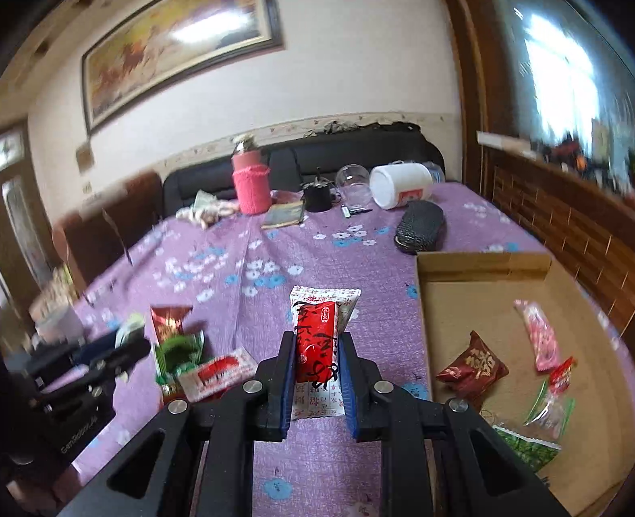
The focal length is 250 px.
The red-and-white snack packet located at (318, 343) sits 4.4 in from the camera.
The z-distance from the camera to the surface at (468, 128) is 46.7 in.
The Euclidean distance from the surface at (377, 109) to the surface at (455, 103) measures 24.4 in.
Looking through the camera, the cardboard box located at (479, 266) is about 9.8 in away.
